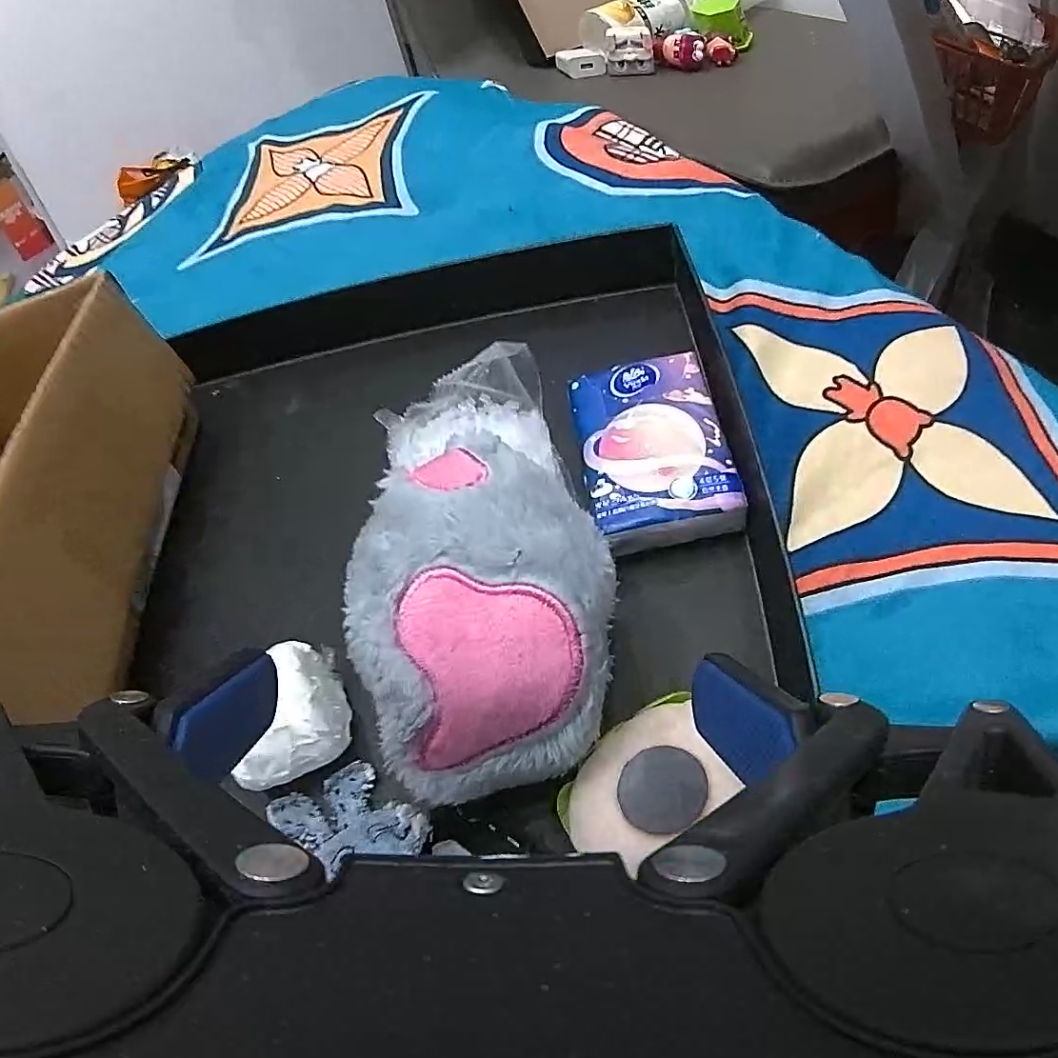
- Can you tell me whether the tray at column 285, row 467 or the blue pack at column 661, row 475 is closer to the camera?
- That would be the blue pack.
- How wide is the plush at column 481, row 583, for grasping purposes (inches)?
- 2.6 in wide.
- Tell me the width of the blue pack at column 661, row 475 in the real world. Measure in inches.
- Best guess: 1.9 in.
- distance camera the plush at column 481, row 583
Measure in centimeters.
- Its depth is about 16.0 cm.
